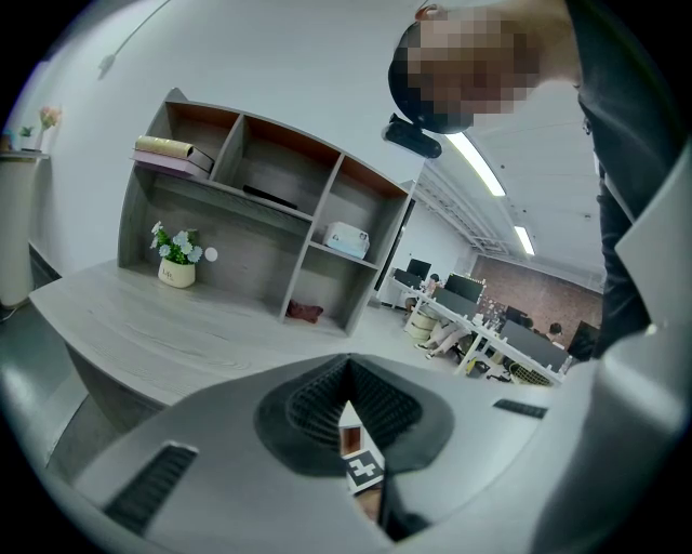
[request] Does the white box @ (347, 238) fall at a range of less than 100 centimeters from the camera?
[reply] Yes
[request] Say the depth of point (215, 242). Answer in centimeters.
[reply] About 45.4 centimeters
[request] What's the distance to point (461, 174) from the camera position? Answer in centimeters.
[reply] About 208.7 centimeters
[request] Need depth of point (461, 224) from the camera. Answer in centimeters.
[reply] About 371.8 centimeters
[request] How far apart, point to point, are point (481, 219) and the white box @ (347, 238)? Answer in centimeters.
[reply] About 412.7 centimeters
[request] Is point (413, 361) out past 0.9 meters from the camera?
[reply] Yes
